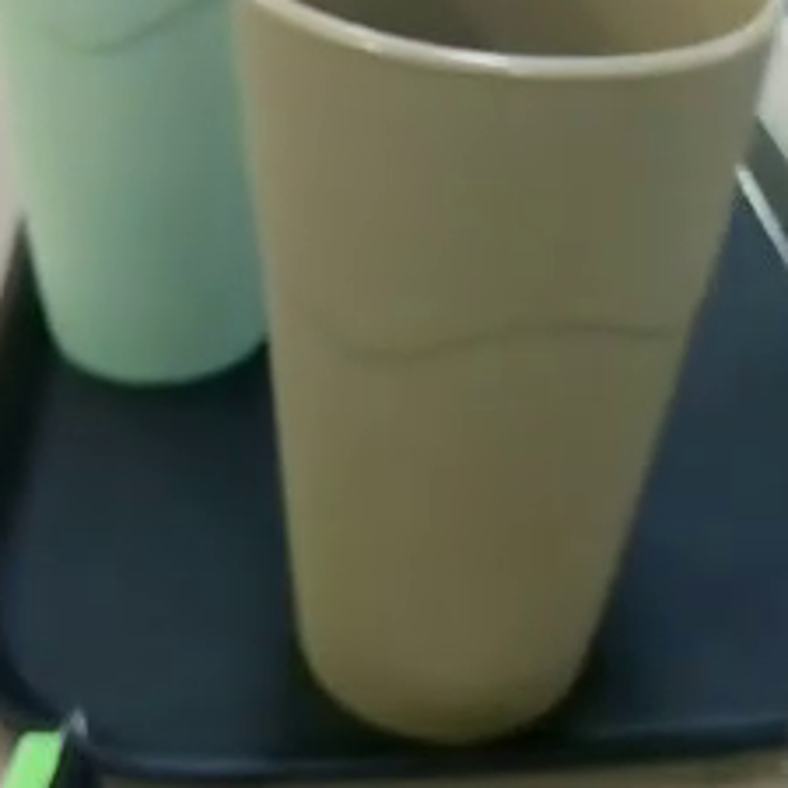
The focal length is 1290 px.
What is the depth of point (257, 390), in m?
0.352
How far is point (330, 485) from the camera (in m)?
0.223
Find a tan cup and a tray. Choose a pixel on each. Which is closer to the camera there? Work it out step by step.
Tan cup: pixel (499, 71), depth ≈ 15.8 cm
Tray: pixel (110, 551), depth ≈ 30.2 cm
Compare the depths: 15.8 < 30.2
Closer: tan cup
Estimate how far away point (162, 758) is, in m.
0.254
